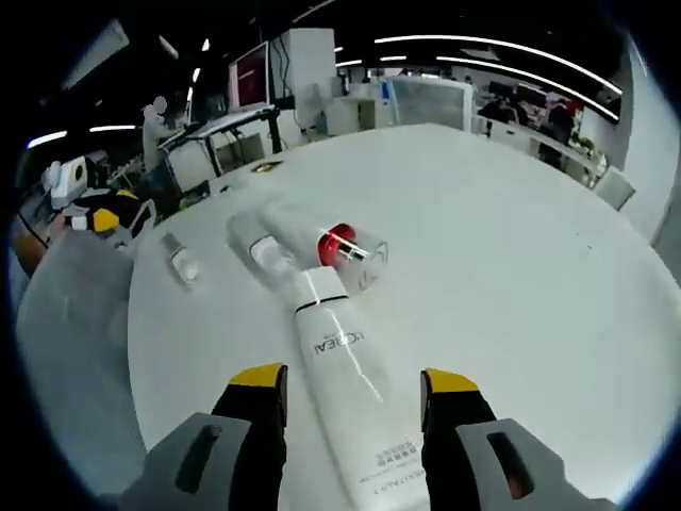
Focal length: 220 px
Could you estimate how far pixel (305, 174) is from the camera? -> approximately 39.8 cm
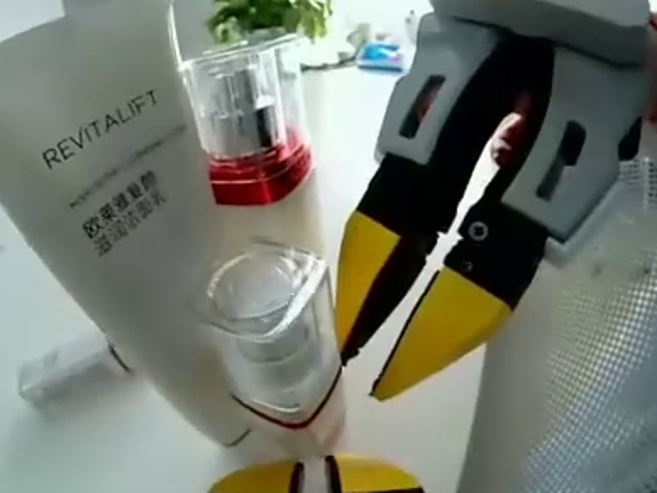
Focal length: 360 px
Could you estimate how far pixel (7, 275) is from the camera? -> approximately 30.1 cm
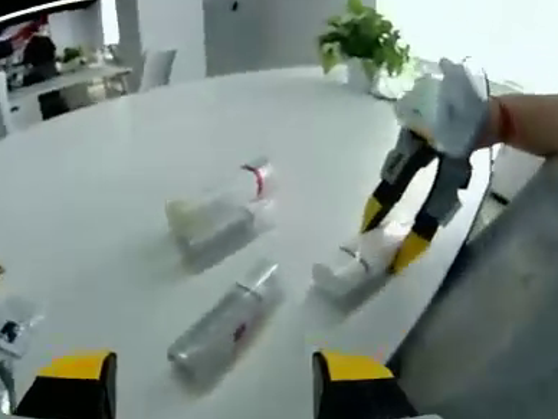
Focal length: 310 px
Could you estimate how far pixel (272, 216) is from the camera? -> approximately 37.7 cm
